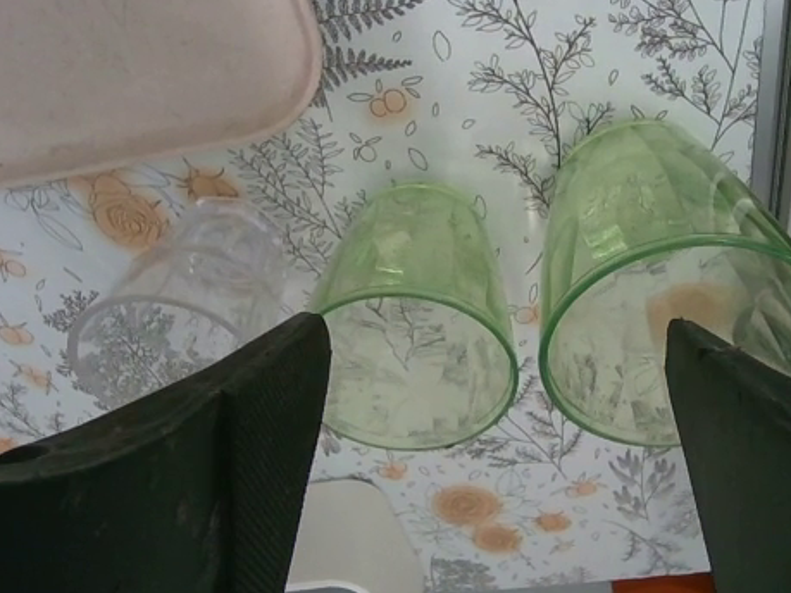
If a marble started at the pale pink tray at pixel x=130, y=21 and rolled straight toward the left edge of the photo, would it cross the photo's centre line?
no
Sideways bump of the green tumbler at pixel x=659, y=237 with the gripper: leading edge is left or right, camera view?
right
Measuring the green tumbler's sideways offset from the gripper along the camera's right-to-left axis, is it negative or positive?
negative
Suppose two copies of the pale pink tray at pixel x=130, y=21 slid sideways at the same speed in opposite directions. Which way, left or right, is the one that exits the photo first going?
left
